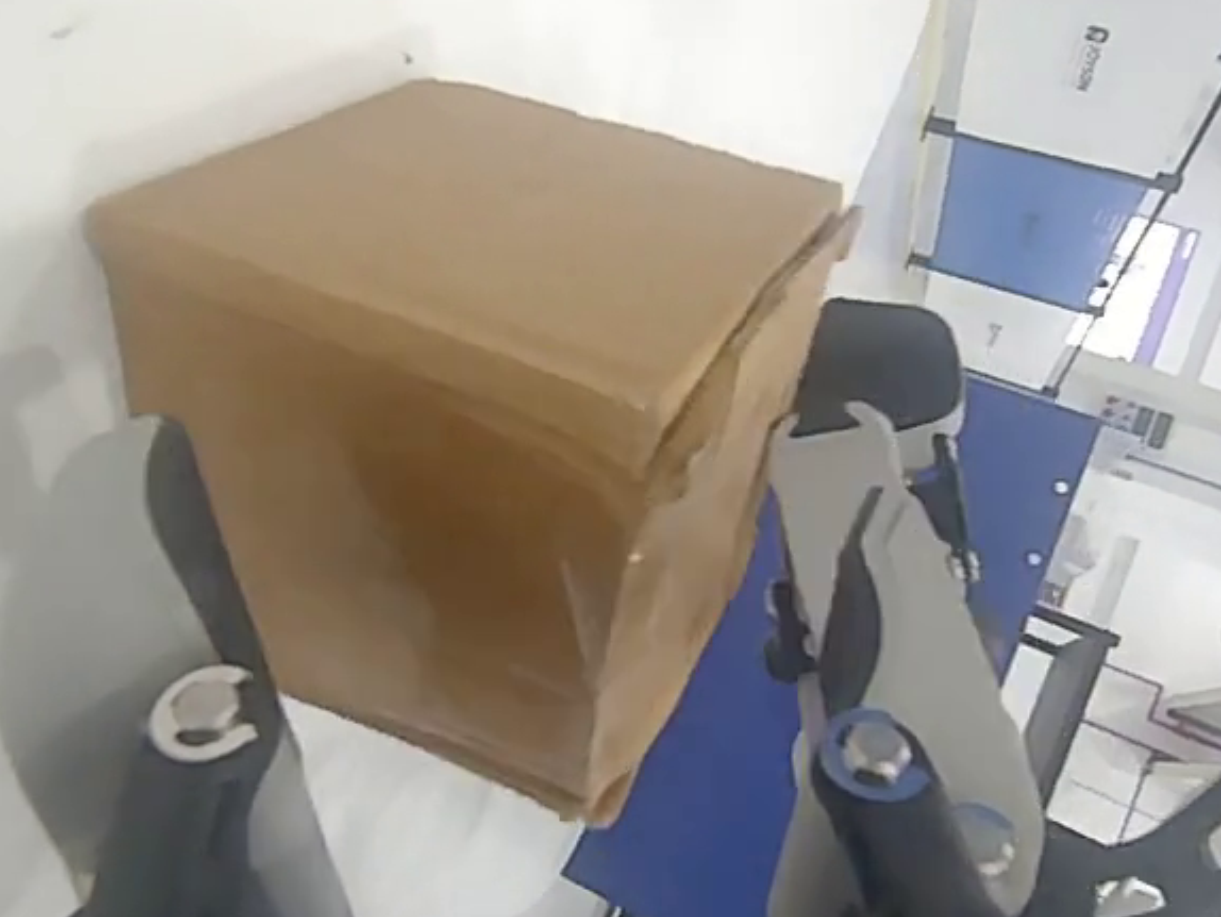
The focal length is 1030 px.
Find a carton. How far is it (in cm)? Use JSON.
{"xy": [437, 262], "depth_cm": 12.5}
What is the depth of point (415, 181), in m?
0.143
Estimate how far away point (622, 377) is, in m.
0.109
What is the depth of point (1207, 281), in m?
5.547
